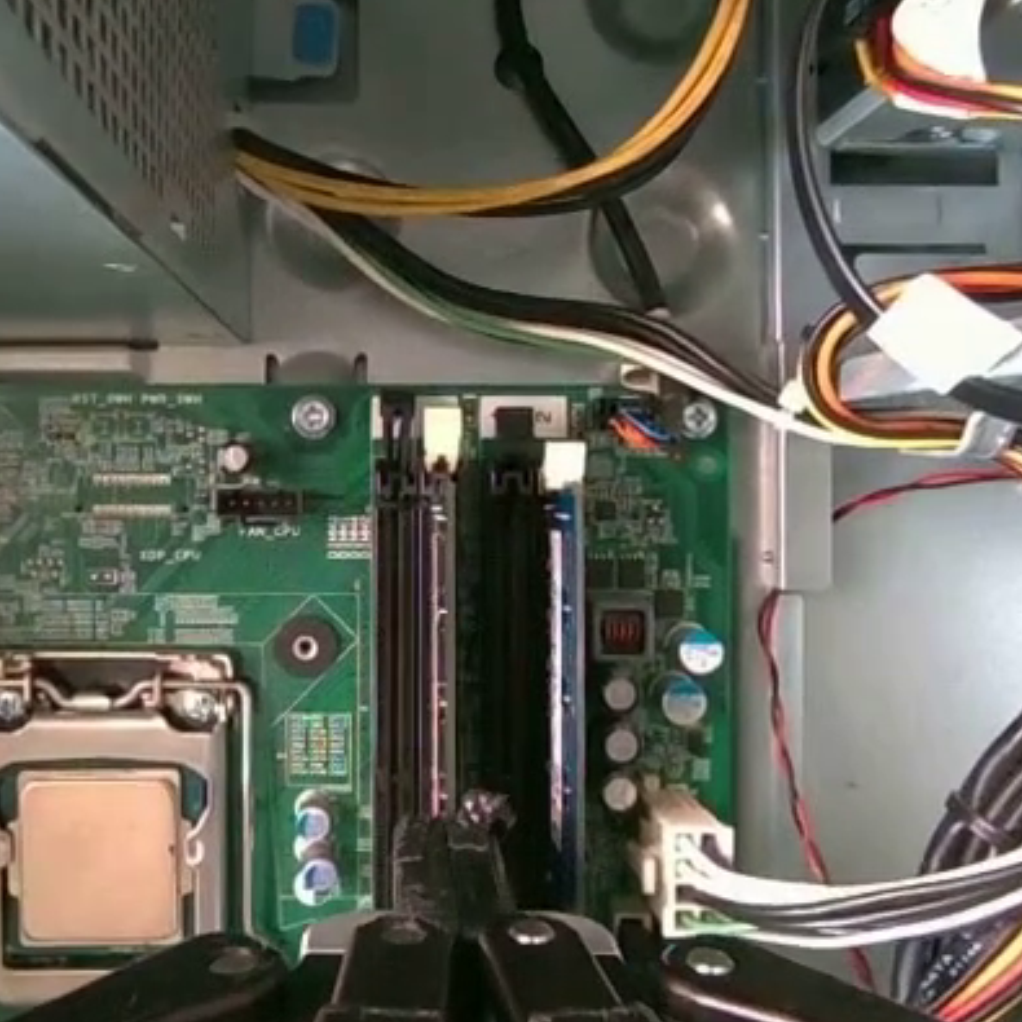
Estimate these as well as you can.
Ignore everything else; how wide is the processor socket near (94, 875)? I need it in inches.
The true width of the processor socket near (94, 875) is 1.2 inches.
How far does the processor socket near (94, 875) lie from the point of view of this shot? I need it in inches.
Looking through the camera, the processor socket near (94, 875) is about 7.3 inches away.
